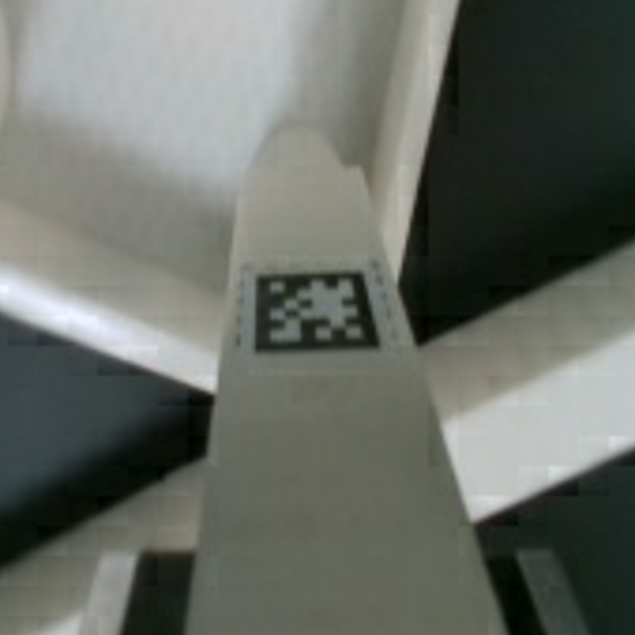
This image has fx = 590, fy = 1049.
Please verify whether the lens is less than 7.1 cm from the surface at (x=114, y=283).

no

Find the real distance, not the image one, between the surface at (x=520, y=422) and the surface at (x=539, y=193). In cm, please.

4.2 cm

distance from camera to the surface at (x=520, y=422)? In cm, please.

17.1 cm

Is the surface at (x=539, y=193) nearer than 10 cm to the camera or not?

no

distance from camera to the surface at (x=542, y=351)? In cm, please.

17.4 cm

